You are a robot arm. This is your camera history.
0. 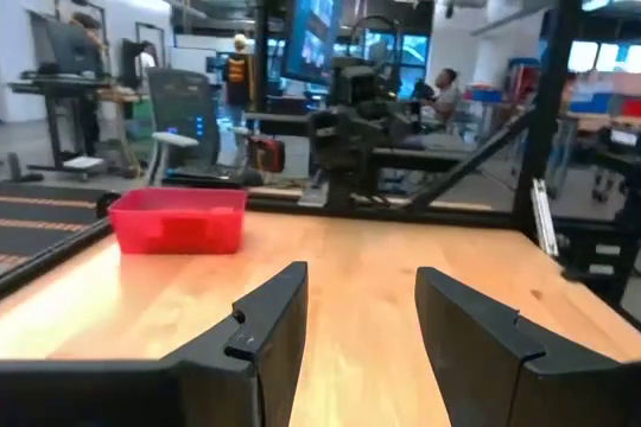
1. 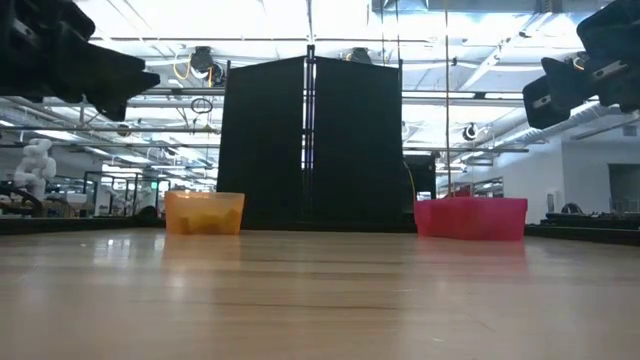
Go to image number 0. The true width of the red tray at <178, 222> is 8 inches.
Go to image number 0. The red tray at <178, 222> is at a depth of 23 inches.
